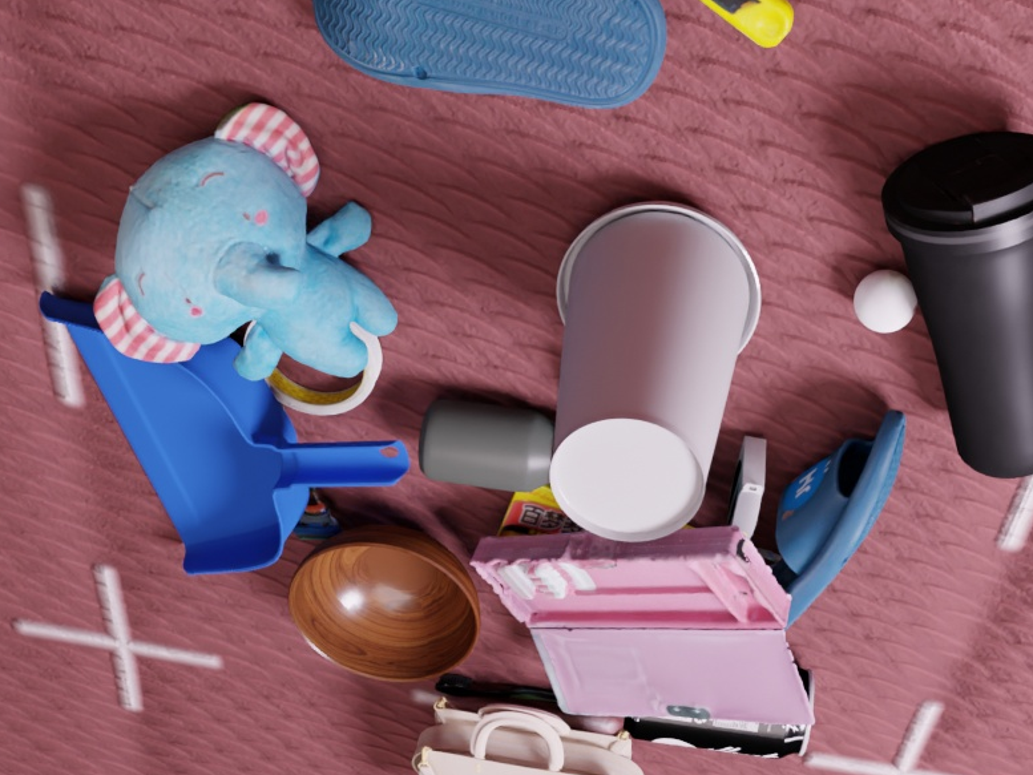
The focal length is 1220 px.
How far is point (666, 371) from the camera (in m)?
0.657
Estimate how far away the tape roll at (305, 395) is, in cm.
86.3
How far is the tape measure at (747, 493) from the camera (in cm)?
87.3
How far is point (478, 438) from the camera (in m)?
0.841
